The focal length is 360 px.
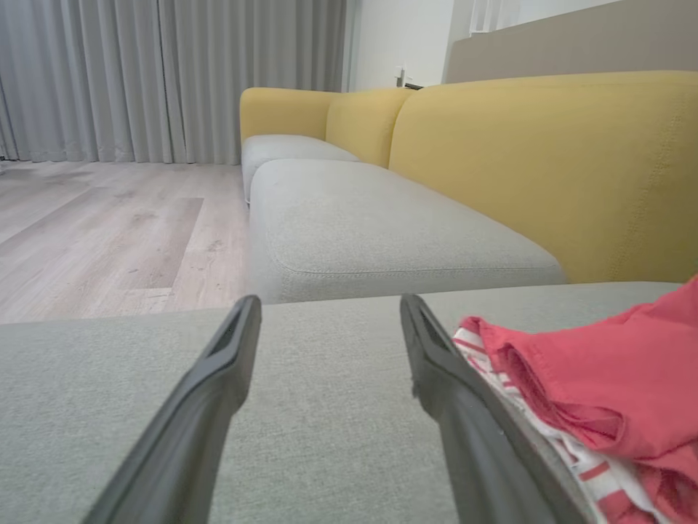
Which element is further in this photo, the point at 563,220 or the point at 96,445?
the point at 563,220

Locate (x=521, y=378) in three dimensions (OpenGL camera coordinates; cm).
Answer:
(11.5, -7.8, -23.8)

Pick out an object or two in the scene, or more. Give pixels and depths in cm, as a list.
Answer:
- mustard-yellow backrest (575, 167): 73.0 cm
- pale wooden floor (45, 233): 142.1 cm

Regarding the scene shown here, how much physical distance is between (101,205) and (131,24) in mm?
1917

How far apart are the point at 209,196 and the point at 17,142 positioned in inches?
83.05

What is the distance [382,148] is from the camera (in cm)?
166.5

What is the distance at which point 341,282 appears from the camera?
1.759 feet

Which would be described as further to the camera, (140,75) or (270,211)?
(140,75)

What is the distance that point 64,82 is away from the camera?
108.81 inches

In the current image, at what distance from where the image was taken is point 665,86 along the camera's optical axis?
23.92 inches

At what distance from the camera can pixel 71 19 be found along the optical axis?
2637 mm

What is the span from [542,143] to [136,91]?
3319mm

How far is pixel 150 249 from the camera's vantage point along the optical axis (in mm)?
1370

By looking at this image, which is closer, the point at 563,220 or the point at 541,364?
the point at 541,364

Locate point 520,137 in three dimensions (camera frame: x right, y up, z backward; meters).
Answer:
(0.407, 0.296, -0.874)

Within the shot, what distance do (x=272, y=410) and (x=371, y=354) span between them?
0.095m

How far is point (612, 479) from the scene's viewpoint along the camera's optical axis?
177 mm

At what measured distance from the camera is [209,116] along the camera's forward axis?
3.190 meters
